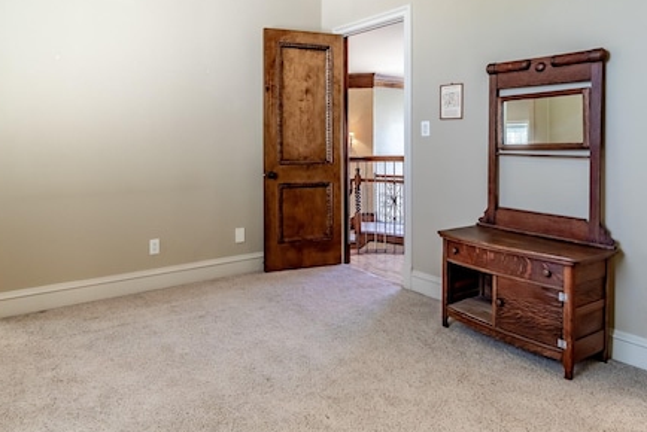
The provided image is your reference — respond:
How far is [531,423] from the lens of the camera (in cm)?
208

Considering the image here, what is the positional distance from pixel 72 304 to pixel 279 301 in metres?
1.53

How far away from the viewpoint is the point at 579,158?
2772mm

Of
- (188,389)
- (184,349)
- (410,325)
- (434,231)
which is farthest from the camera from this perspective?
(434,231)

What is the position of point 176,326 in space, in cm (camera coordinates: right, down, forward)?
(-96, 71, 287)

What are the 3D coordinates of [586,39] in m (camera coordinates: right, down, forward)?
(1.48, -1.02, 2.70)

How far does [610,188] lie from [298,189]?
92.4 inches

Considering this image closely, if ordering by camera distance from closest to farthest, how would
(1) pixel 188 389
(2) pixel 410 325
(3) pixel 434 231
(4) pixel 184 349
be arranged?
(1) pixel 188 389, (4) pixel 184 349, (2) pixel 410 325, (3) pixel 434 231

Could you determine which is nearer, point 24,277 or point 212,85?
point 24,277

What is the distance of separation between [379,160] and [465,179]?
9.09 ft

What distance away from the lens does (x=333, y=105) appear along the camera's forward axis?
14.0 feet

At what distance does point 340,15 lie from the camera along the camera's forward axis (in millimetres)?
4176

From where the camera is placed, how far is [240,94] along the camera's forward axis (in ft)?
12.8

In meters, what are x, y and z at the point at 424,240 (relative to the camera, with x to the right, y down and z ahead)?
(0.77, 0.18, 3.70)

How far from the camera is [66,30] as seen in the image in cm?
290

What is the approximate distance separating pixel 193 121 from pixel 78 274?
1505 mm

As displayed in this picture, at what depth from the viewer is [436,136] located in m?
3.53

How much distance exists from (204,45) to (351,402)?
2.96 m

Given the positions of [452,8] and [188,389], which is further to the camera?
[452,8]

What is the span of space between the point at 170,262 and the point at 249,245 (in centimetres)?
76

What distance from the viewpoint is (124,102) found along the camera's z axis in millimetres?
3236

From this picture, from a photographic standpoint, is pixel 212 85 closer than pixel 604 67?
No

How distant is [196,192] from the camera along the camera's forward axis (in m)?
3.73
